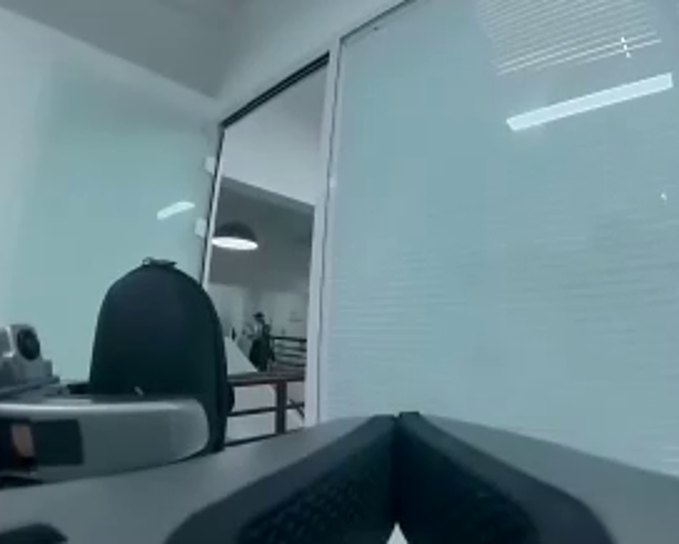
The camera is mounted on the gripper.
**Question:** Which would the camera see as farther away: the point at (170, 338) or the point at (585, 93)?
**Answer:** point at (585, 93)

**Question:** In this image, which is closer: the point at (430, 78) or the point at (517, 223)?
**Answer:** point at (517, 223)

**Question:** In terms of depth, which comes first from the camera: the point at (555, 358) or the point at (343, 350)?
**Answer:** point at (555, 358)

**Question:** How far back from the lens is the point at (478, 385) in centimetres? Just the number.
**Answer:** 78.6

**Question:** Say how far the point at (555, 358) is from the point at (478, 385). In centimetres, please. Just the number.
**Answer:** 18.4

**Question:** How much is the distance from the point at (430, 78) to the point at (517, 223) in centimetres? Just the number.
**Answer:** 52.1

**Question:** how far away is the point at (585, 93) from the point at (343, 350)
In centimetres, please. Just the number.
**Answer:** 91.5

